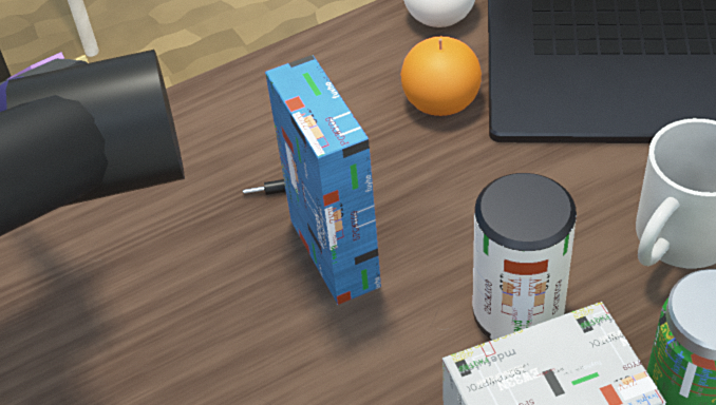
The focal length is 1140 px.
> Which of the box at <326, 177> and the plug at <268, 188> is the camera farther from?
The plug, I'd say.
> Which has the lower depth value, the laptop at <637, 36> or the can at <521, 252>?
That would be the can.
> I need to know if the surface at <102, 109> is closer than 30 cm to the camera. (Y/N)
N
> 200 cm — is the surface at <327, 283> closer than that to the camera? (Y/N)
Y
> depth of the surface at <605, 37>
100.3 cm or so.
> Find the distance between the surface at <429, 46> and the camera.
94.0 cm.
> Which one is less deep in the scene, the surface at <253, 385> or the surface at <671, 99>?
The closer one is the surface at <253, 385>.
